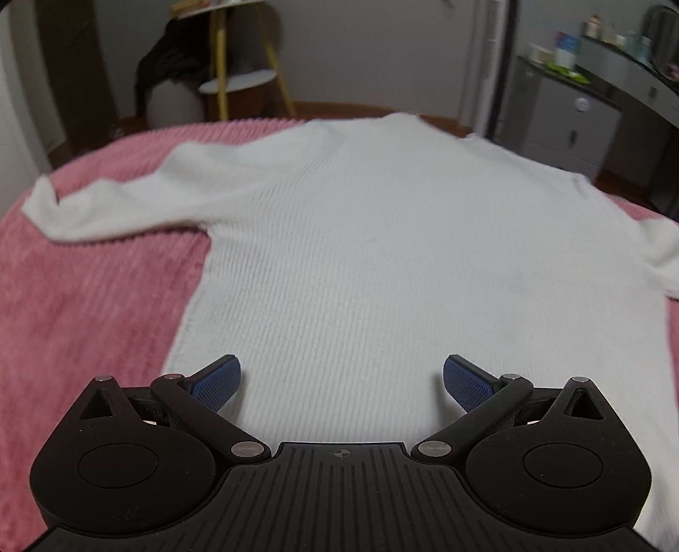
Query: Farther one, the point at column 134, row 375 or the grey cabinet? Answer in a sentence.
Result: I think the grey cabinet.
Query: Give me the depth of the point at column 419, row 167. Answer in a sentence.
Result: It's about 0.27 meters away.
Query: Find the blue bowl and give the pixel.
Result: I'd need a view that shows the blue bowl, and this one doesn't.
Query: Can the camera see the white ribbed long-sleeved sweater right now?
Result: Yes.
Query: What distance separates the yellow-legged stand from the camera? Tell me briefly.
Result: Around 1.09 meters.
Query: what's the real distance the pink ribbed bed cover at column 85, row 306 to the point at column 439, row 147
Tell me briefly.
Result: Straight line: 0.35 meters.
